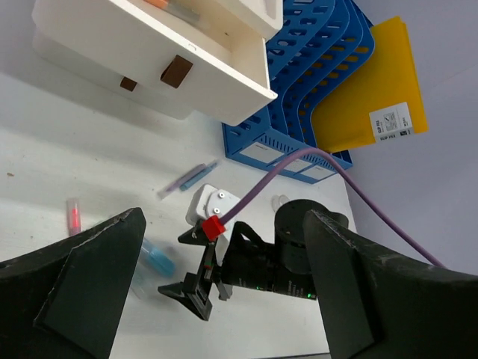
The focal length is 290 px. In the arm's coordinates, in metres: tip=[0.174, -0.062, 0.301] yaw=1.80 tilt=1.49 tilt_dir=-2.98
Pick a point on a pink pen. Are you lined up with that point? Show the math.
Pink pen: at (73, 217)
Where the gripper would land if lowered vertically: (59, 300)
Gap right in the image ≈ -0.016 m, after correcting for the viewing angle (in raw pixels, the point is right of the landing spot)
Gap up in the image ≈ 0.096 m
Image right, in the arm's axes = (cos(yaw), sin(yaw)) = (cos(1.80), sin(1.80)) = (-0.227, 0.974)
Image up, in the arm's axes = (-sin(yaw), cos(yaw)) = (-0.974, -0.227)
Move = gap right * image right + gap up * image up = -0.016 * (-0.227, 0.974) + 0.096 * (-0.974, -0.227) = (-0.090, -0.037) m
New position = tip + move = (0.174, -0.062) + (-0.090, -0.037) = (0.084, -0.099) m
Length of the move = sqrt((-0.090)^2 + (-0.037)^2) = 0.097 m
Lined up (within 0.02 m)? 0.097 >= 0.02, so no
